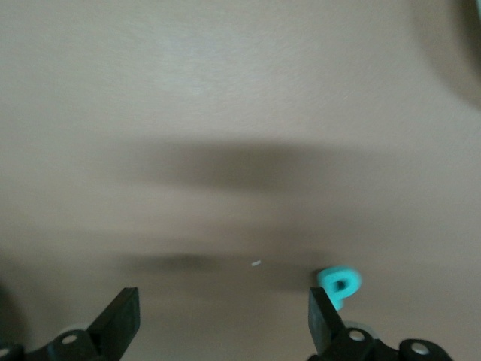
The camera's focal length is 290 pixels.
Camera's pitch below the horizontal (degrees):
78
